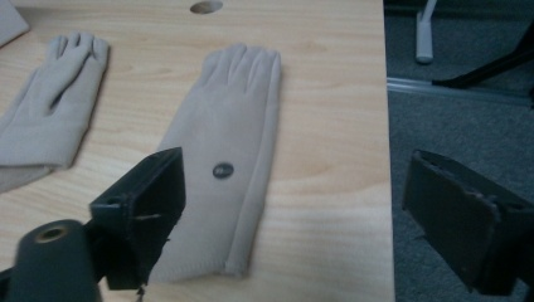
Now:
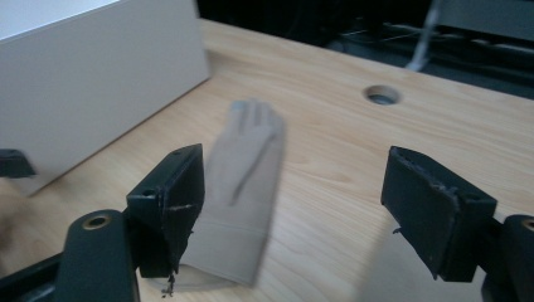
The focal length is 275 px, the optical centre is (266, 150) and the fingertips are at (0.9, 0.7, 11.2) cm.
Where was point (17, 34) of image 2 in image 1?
out of view
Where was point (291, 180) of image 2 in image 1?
[115, 85]
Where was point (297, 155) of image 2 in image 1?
[123, 66]
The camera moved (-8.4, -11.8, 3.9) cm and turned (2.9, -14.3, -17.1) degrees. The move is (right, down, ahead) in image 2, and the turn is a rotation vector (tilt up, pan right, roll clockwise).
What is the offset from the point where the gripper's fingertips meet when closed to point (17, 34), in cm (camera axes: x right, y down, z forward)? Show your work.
In image 1: out of view, so can't triangulate
Depth by eye ≈ 23.0 cm
Right of the camera ≈ -21.0 cm
Down from the camera ≈ -9.8 cm
Offset = (right, down, depth) - fingertips = (-21.0, -9.8, 23.0) - (0.9, 0.7, 11.2) = (-21.9, -10.5, 11.8) cm
If I closed now, would that point be between the fingertips? no
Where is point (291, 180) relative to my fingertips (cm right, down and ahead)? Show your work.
In image 1: (115, 85)
Lens distortion: small
Without the rotation = (115, 85) rotated by (-2.9, 14.3, 17.1) degrees = (216, 77)
Parallax in y = 77 - 180 = -103 px
Pixels from centre = 77 - 150 = -73 px
Depth = (focal length * move down - pixels from centre * move ahead) / parallax = (275 * (-11.8) - (-73) * 3.9) / (-103) = (-3245 - (-284.7)) / (-103) = -2960.3 / (-103) = 28.7 cm
Right of the camera = (x - centre x) * depth / focal length = (291 - 266) * 28.7 / 275 = 2.6 cm
Down from the camera = (y - centre y) * depth / focal length = (180 - 150) * 28.7 / 275 = 3.1 cm
Offset = (right, down, depth) - fingertips = (2.6, 3.1, 28.7) - (0.9, 0.7, 11.2) = (1.7, 2.4, 17.5) cm
If I closed now, would that point be between the fingertips? no
